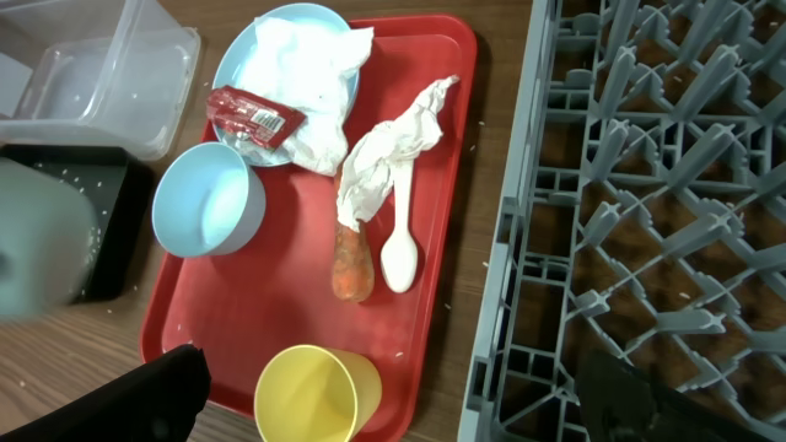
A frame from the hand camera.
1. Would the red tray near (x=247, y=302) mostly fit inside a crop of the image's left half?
yes
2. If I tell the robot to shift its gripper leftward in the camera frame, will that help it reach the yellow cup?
yes
